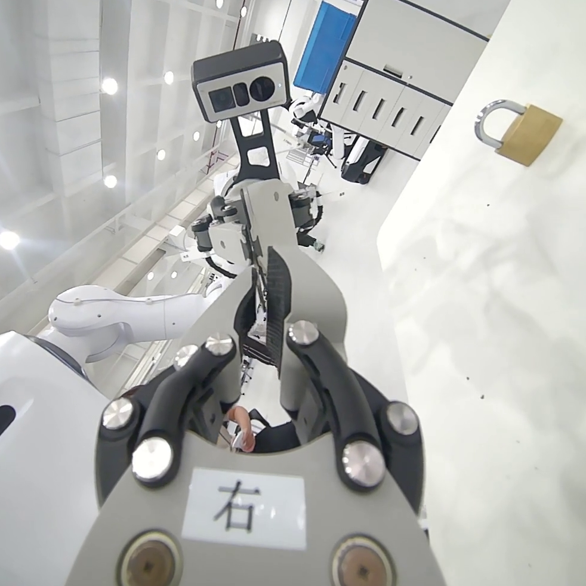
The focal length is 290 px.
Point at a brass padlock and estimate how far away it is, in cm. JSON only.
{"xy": [532, 130], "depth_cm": 22.8}
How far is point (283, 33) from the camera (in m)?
5.576
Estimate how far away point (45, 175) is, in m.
3.898
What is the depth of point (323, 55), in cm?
157.3
